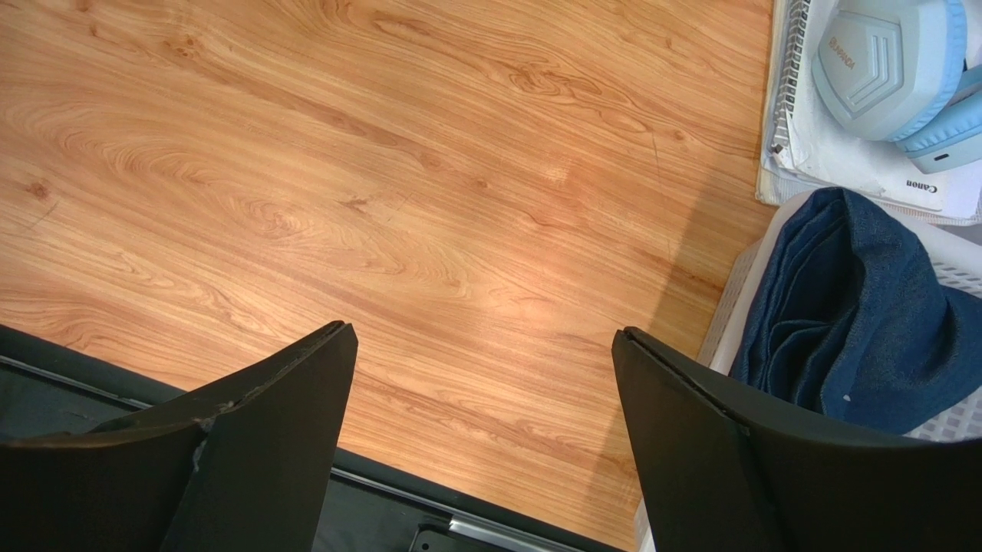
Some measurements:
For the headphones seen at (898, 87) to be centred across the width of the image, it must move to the left.
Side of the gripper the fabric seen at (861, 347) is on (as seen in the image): right
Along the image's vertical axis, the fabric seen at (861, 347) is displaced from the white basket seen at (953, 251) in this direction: down.
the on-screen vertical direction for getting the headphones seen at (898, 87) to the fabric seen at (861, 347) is down
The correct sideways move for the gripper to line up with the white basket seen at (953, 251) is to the right.
